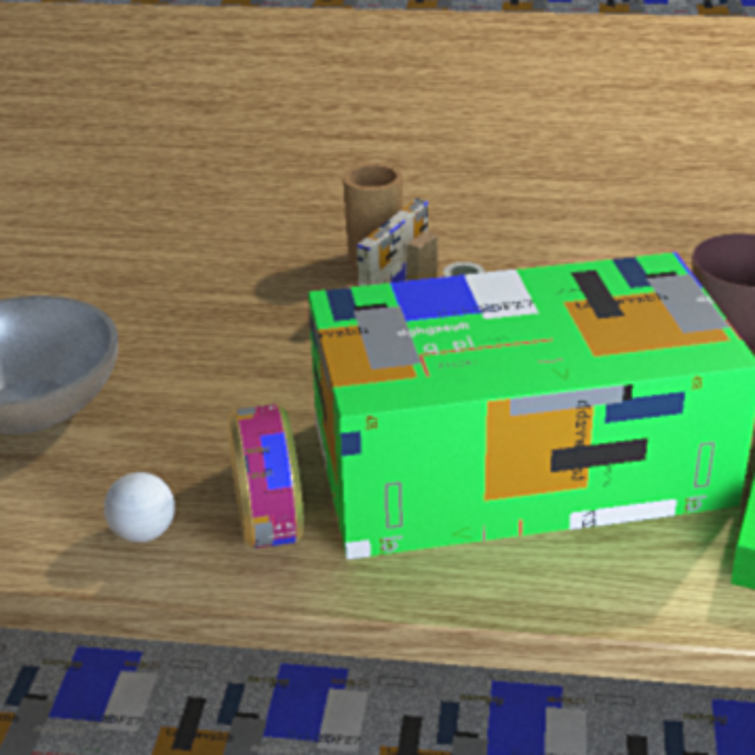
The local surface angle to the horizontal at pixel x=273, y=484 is 59 deg.
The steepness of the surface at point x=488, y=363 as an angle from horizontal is 0 deg.
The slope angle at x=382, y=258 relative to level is 90 deg.
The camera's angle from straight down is 56 deg.
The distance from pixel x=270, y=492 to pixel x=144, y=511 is 8.6 cm.
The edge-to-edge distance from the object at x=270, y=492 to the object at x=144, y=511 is 3.9 cm.
